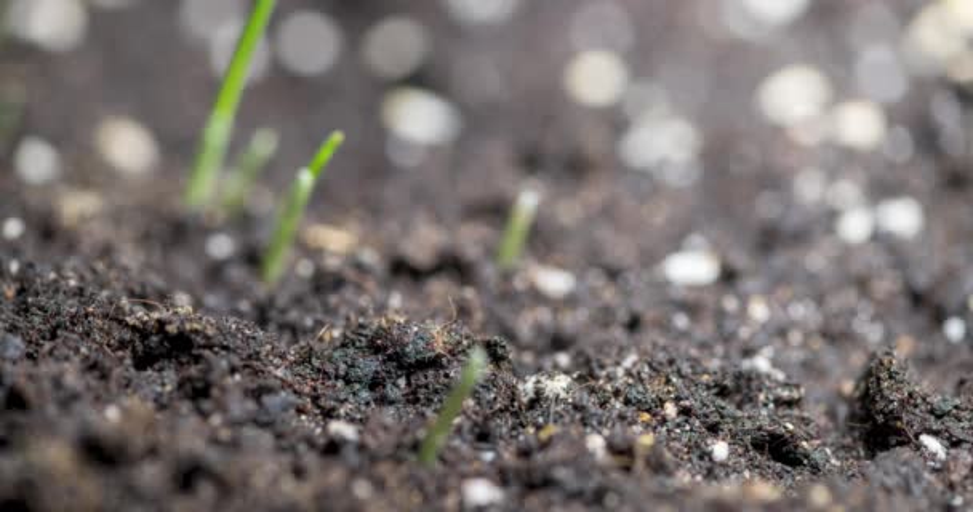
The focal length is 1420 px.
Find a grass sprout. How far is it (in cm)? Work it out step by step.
Position in the image: (296, 210)
Edges: (264, 282), (333, 132)
Apparent size = √((333 - 264)² + (282 - 132)²) = 165 px
Real size ≈ 1.3 cm
Distance = focal length × real size / apparent size = 1420 × 1.3 / 165 = 11.2 cm
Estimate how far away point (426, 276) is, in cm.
12.1
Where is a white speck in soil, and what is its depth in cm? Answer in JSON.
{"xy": [420, 116], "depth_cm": 14.8}
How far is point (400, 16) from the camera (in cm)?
15.4
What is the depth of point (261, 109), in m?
0.152
